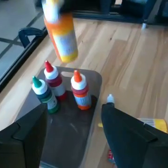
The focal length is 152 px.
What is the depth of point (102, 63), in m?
0.427
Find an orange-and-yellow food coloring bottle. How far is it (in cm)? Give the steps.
Location: (60, 32)
Endpoints: (48, 33), (73, 28)
Size in pixels = sqrt((73 - 48)^2 + (33 - 28)^2) = 25 px
True size: about 3.2 cm
Distance = focal length * true size / size in pixels = 152 * 3.2 / 25 = 19.5 cm
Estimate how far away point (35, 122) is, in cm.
7.6
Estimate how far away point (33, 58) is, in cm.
50.1
